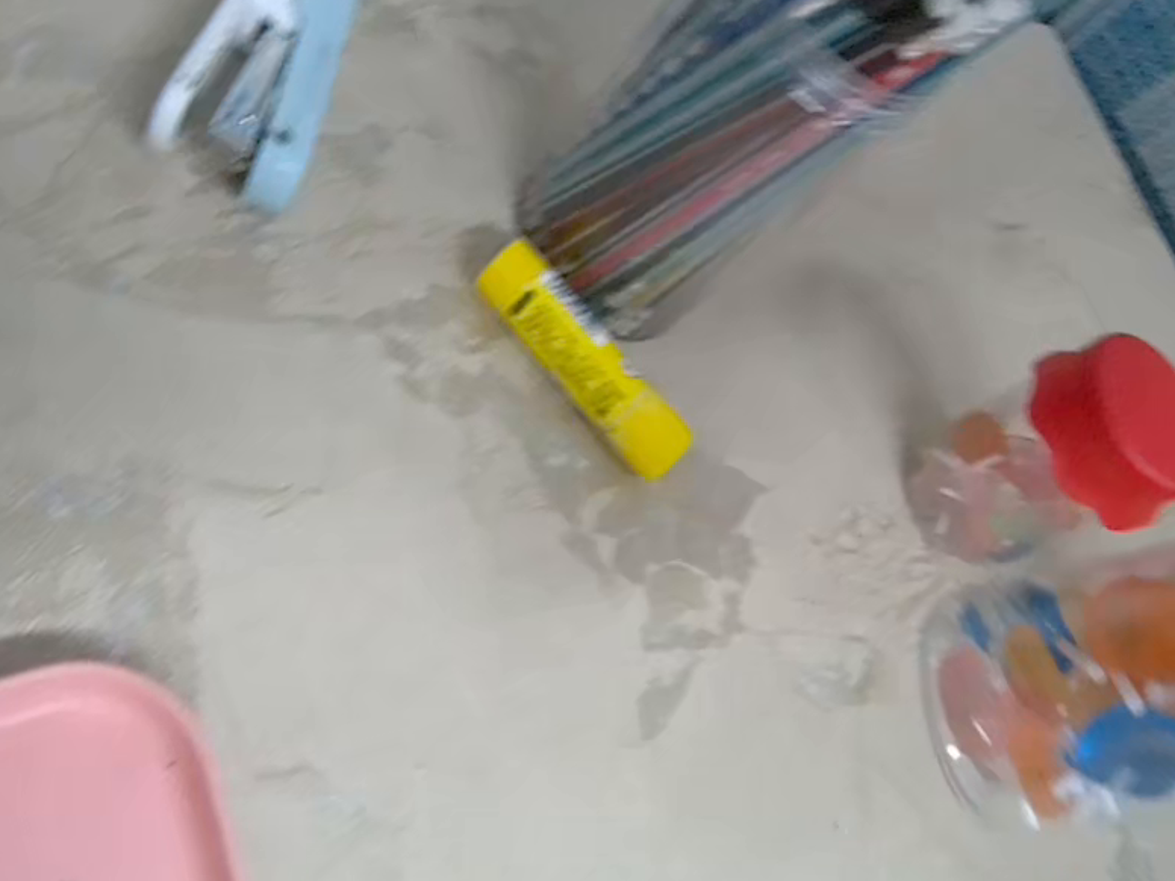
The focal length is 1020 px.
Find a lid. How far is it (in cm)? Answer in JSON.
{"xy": [1116, 412], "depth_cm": 38.0}
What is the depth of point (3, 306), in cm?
29.3
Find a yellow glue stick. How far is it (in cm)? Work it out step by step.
Pixel: (521, 286)
Edges: (495, 258), (673, 464)
Apparent span = sqrt((673 - 495)^2 + (464 - 258)^2) = 272 px
True span ≈ 9.5 cm
Depth = focal length * true span / apparent span = 1020 * 9.5 / 272 = 35.6 cm
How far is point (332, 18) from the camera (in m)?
0.359
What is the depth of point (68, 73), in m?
0.333
